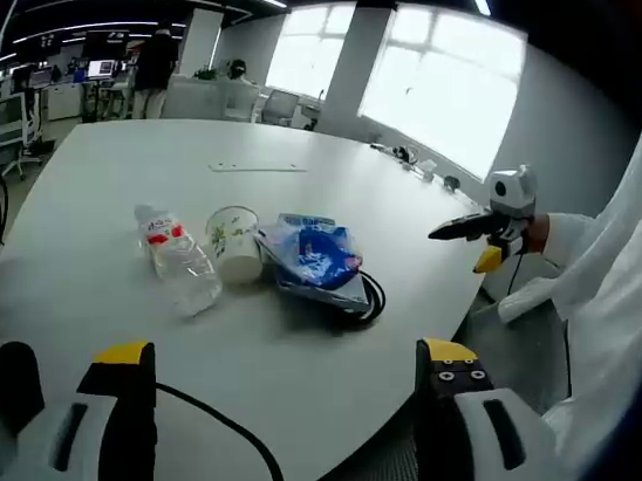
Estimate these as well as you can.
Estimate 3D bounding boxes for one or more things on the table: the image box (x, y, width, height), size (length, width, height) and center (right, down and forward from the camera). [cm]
- clear plastic bottle: [135, 205, 88, 111], [15.8, 4.3, 5.5], [-17.6, 1.6, 24.2] cm

